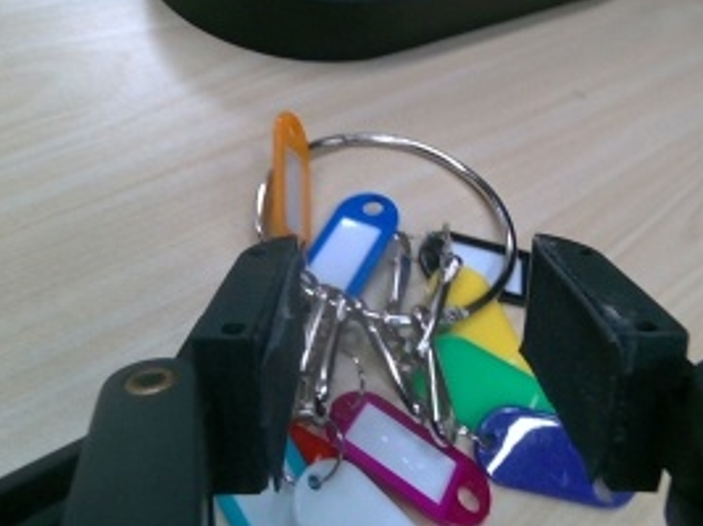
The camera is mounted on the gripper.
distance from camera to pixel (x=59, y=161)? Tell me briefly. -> Pixel (x=59, y=161) appears at a camera distance of 0.186 m.
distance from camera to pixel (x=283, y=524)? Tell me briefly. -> Pixel (x=283, y=524) appears at a camera distance of 0.139 m.
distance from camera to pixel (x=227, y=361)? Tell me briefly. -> Pixel (x=227, y=361) appears at a camera distance of 0.073 m.
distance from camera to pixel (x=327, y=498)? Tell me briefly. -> Pixel (x=327, y=498) appears at a camera distance of 0.139 m.
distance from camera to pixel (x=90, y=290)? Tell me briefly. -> Pixel (x=90, y=290) appears at a camera distance of 0.164 m.
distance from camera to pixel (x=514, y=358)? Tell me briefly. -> Pixel (x=514, y=358) appears at a camera distance of 0.173 m.
